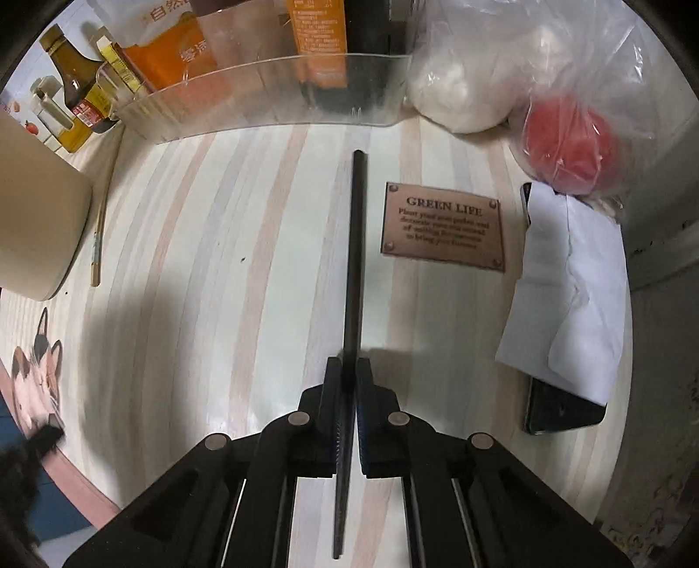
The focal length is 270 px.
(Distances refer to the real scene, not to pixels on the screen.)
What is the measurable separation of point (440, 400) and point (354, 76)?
192mm

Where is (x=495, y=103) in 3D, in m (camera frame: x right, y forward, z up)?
(0.085, 0.111, 0.113)

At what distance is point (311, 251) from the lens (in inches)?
5.95

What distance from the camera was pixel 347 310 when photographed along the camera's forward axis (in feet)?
0.462

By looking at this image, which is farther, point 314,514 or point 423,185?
point 423,185

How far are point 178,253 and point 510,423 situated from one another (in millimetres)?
233

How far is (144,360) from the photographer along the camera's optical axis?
0.454 feet

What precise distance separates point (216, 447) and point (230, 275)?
108 millimetres

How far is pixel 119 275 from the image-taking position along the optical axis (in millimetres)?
153

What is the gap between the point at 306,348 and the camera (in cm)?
13.9

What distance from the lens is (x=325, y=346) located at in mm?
139

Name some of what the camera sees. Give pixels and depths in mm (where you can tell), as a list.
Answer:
- dark phone [564,409]: 112 mm
- clear bin [262,105]
- black chopstick [355,262]: 145 mm
- striped mat [219,262]: 151 mm
- red ball [568,144]
- wooden chopstick [97,245]

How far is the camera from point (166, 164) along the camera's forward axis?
0.574 feet

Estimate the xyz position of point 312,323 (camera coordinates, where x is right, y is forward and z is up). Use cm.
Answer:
(-2.0, 14.2, -1.5)

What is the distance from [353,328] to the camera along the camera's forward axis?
0.138 metres

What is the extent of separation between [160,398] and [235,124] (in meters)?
0.208

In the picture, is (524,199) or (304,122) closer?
(524,199)

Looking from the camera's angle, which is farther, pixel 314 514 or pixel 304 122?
pixel 304 122
